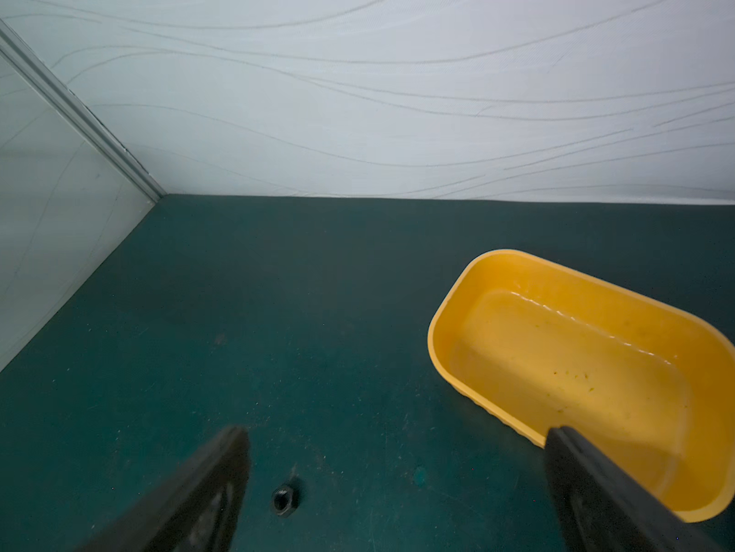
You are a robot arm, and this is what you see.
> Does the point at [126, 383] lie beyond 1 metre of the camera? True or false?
False.
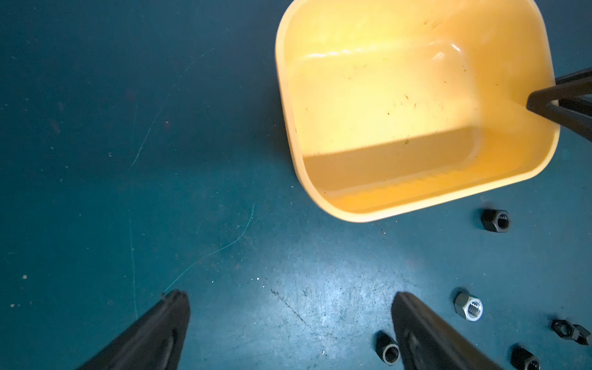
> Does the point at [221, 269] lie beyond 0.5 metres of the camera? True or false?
False.
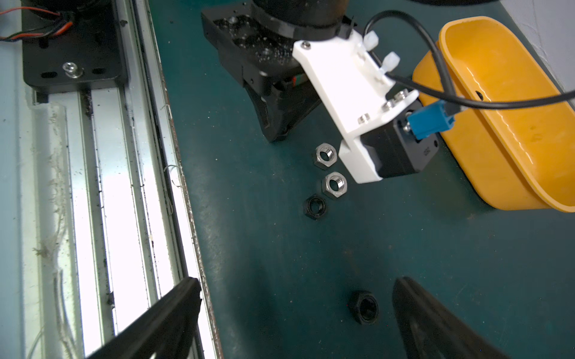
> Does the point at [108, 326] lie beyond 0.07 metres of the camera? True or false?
True.
